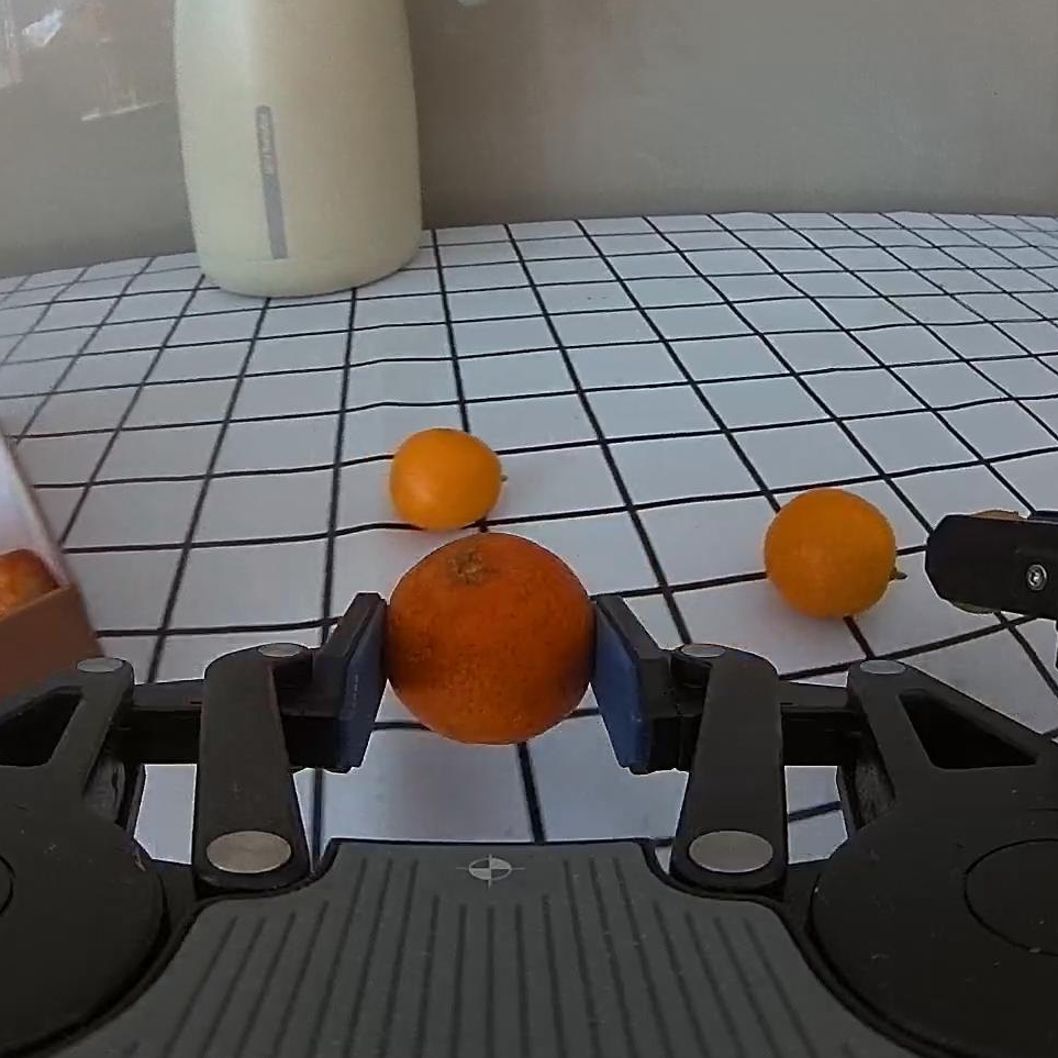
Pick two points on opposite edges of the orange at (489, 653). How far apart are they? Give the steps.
Physical size ≈ 3.5 cm
Edge pixels: (489, 533), (489, 743)
Size in pixels = 743 - 533 = 210 px
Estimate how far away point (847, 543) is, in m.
0.20
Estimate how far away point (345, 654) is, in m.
0.11
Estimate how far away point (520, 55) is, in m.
0.51
